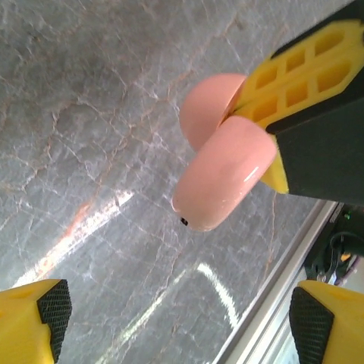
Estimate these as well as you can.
- which is deeper the grey table at pixel x=52, y=152 or the surface at x=98, y=245
Tell me briefly.
- The surface at x=98, y=245.
- What depth would a depth sensor at the camera report for the surface at x=279, y=211? Tell me briefly.
- Estimated at 30.9 cm.
- Is the surface at x=5, y=90 or is the surface at x=26, y=297 the farther one from the camera? Answer in a sentence.
- The surface at x=5, y=90 is farther.
- the depth at the surface at x=349, y=25? Answer in a sentence.
- I'd estimate 10.1 cm.
- Looking at this photo, would you say the surface at x=93, y=308 is nearer to the camera than the surface at x=211, y=345?
- Yes.
- Roughly how far is the surface at x=211, y=345 from the grey table at pixel x=52, y=152 in the actual scene? Answer in a sentence.
- It comes to 21.0 cm.
